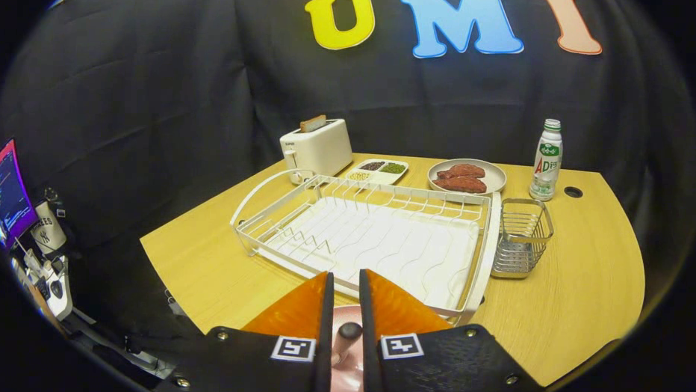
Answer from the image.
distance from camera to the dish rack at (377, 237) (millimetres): 431
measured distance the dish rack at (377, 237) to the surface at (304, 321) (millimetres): 349
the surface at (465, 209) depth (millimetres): 454
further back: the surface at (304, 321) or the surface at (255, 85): surface at (255, 85)
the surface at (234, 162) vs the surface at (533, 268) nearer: surface at (533, 268)
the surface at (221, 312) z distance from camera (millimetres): 296
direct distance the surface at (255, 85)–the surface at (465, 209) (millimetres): 1061
